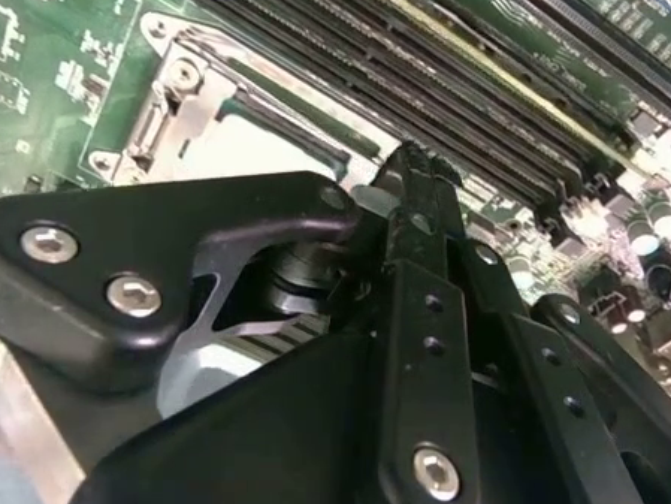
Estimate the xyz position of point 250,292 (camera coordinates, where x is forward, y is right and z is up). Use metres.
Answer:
(0.108, -0.015, -0.007)

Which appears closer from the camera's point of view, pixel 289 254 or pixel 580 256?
pixel 289 254

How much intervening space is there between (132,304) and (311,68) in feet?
0.365

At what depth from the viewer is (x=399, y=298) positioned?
0.290 feet

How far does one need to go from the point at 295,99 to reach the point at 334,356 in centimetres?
10.9

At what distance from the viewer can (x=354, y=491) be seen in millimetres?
65

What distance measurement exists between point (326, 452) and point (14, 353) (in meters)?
0.038

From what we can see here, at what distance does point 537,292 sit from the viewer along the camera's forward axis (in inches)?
8.31

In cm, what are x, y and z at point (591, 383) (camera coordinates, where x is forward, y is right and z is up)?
(10.3, 4.5, -2.3)

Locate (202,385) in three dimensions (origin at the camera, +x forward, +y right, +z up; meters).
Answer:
(0.244, -0.053, -0.053)

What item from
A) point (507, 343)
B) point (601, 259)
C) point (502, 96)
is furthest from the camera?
point (601, 259)

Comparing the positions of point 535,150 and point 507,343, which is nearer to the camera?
point 507,343

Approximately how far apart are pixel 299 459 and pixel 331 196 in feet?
0.179

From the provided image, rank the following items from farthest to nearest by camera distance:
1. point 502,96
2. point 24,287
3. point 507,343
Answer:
point 502,96, point 507,343, point 24,287

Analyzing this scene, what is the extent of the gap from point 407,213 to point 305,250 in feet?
0.081

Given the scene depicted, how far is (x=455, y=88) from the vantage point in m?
0.165

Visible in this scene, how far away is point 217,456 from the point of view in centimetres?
6.3

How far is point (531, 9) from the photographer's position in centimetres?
13.9

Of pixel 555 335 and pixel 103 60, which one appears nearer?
pixel 555 335

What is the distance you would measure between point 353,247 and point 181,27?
3.70 inches

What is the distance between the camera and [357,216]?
0.362 feet

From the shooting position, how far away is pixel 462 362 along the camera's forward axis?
82 mm

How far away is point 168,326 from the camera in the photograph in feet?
0.233
